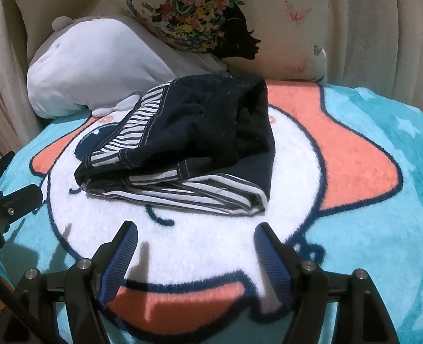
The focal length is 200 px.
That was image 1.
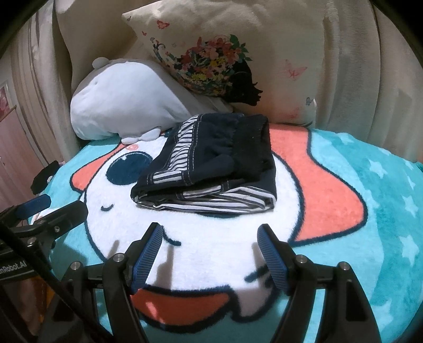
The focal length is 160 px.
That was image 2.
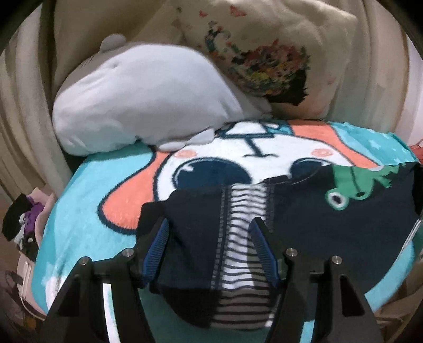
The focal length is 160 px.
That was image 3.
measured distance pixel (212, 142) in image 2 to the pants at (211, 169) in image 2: 47 mm.
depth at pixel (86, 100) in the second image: 275 mm.
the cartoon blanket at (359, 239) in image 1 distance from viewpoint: 111 mm.
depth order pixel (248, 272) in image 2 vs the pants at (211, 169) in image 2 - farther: The pants at (211, 169) in image 2.
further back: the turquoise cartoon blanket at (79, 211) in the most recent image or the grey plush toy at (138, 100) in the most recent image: The grey plush toy.
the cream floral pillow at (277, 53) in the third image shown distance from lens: 199 mm.
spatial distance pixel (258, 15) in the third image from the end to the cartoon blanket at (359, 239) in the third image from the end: 277 mm.
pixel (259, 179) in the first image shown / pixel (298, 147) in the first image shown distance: 81 mm.
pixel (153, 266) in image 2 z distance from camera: 137 mm.
